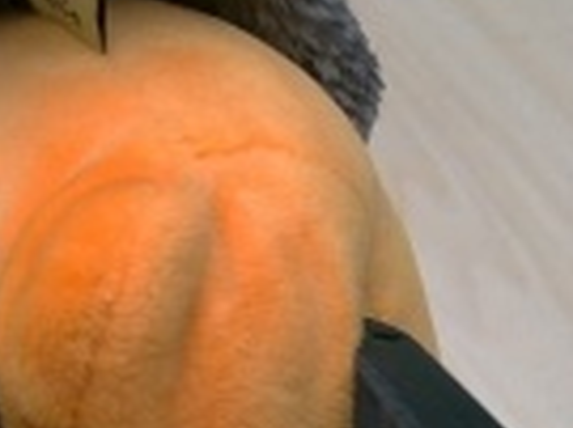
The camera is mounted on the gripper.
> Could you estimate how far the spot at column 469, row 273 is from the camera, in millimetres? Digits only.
278
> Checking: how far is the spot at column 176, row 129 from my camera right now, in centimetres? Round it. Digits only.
9
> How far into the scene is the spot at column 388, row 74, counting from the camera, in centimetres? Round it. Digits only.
35
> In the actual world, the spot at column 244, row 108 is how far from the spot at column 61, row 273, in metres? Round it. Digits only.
0.03
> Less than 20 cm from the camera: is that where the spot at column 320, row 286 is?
yes
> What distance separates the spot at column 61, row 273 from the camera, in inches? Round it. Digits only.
3
